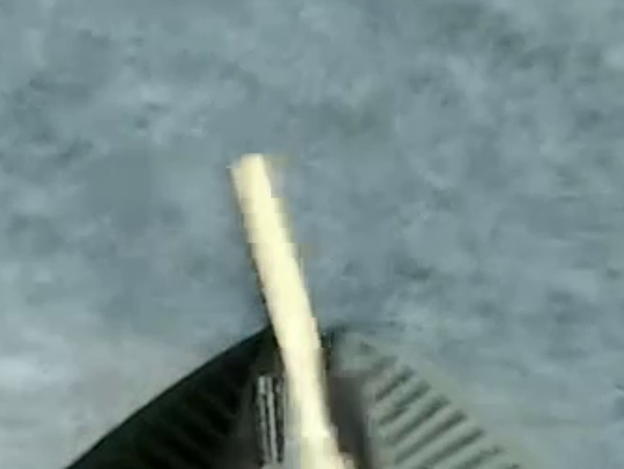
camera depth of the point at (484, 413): 0.104 m
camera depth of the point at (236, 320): 0.106 m
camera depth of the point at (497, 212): 0.097 m
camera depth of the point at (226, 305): 0.105 m
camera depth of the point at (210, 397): 0.111 m
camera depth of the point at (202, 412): 0.109 m
